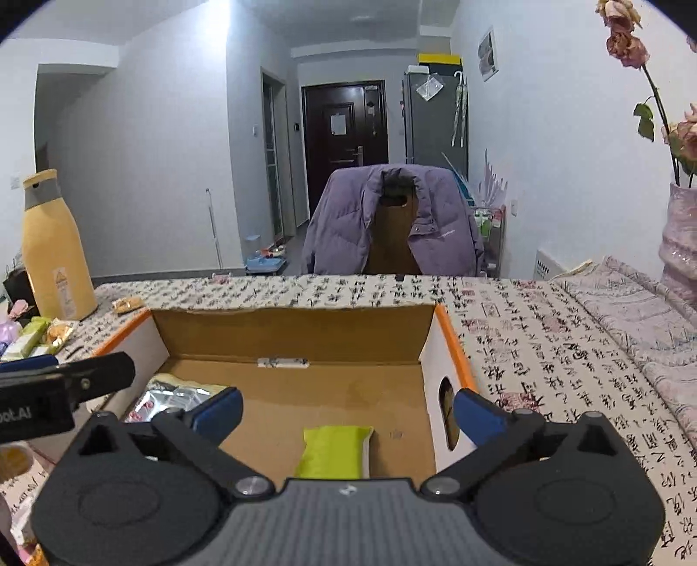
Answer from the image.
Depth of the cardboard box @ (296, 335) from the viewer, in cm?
The depth is 32.9 cm.
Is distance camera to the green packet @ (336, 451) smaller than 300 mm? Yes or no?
Yes
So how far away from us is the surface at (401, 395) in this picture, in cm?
Maybe 29.5 cm.
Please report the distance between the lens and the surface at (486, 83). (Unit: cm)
The depth is 164.8 cm.
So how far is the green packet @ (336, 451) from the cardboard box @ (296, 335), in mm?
Roughly 146 mm in a straight line.
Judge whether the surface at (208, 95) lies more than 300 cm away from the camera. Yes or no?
No
